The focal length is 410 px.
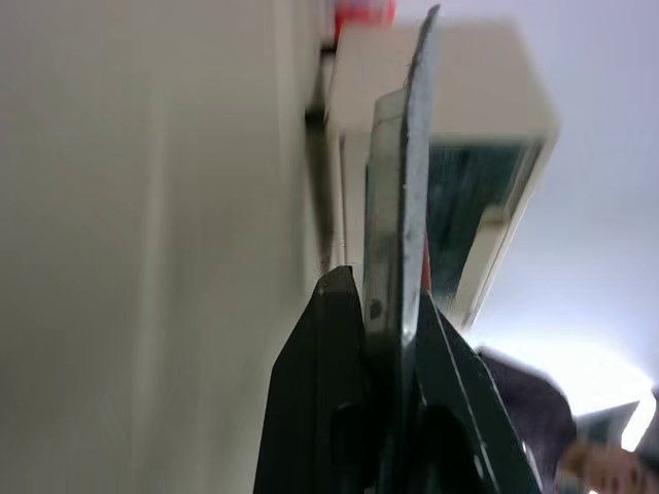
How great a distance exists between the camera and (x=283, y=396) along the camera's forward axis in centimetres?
6.0

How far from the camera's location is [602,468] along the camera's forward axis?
35.21 inches

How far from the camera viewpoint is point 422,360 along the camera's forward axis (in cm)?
6.2

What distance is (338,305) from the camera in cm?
7.4

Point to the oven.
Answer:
(483, 176)

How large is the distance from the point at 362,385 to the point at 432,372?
11 mm

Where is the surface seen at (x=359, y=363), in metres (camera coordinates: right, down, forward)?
(0.005, 0.018, 0.063)

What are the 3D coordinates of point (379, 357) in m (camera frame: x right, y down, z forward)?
(0.008, 0.017, 0.063)

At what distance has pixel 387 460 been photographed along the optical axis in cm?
6.1

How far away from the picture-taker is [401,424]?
6.0 centimetres

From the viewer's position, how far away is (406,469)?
0.203 ft

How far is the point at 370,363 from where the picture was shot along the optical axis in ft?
0.21

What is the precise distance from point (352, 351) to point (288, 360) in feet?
0.03
